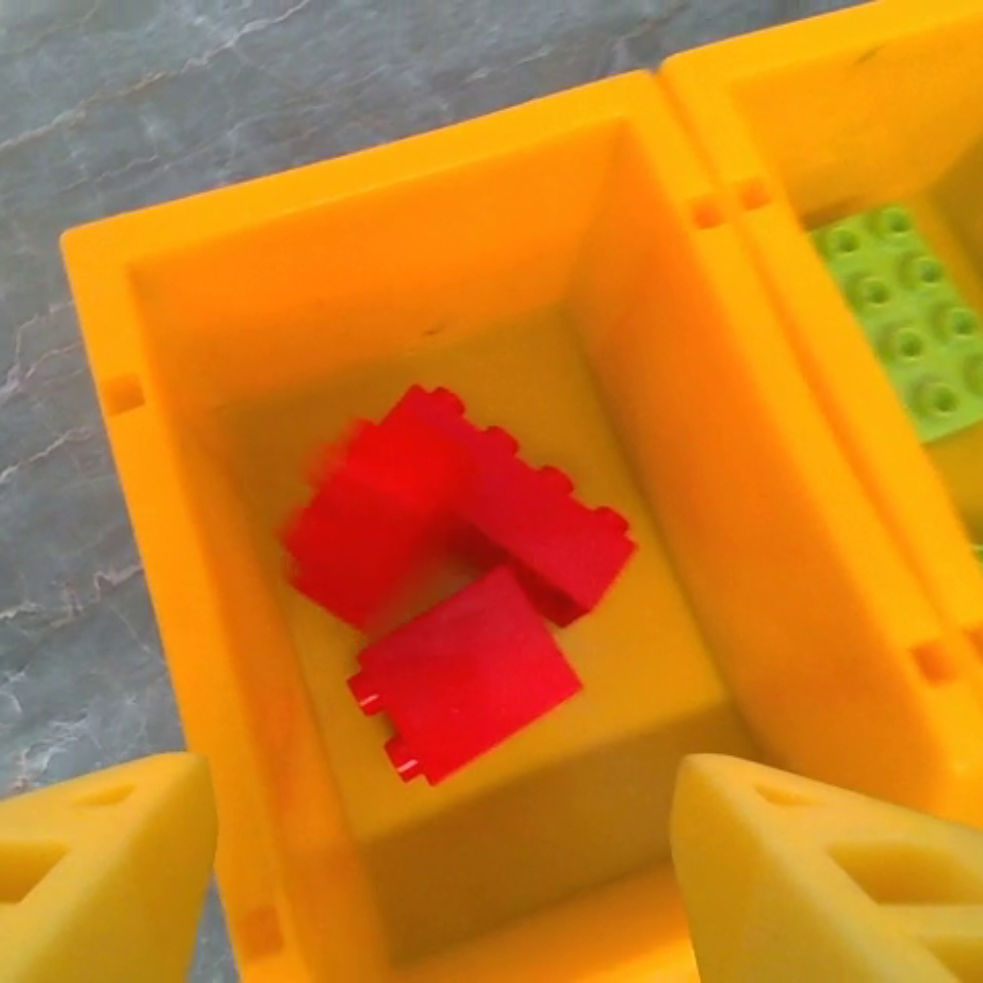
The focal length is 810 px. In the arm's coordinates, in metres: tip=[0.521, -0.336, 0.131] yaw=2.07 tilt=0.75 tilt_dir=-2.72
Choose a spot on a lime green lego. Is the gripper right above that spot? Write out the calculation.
Lime green lego: pixel (949, 373)
Where the gripper would land: (421, 769)
Error right in the picture ≈ 0.135 m
Error up in the picture ≈ 0.094 m
Picture right, in the arm's axes = (cos(yaw), sin(yaw)) = (cos(2.07), sin(2.07)) = (-0.479, 0.878)
Picture up, in the arm's axes = (-sin(yaw), cos(yaw)) = (-0.878, -0.479)
Move = error right × picture right + error up × picture up = 0.135 × (-0.479, 0.878) + 0.094 × (-0.878, -0.479) = (-0.147, 0.074) m
New position = tip + move = (0.521, -0.336) + (-0.147, 0.074) = (0.374, -0.262) m
Distance to move = √((-0.147)² + 0.074²) = 0.165 m
Lined up (within 0.02 m)? 0.165 ≥ 0.02, so no
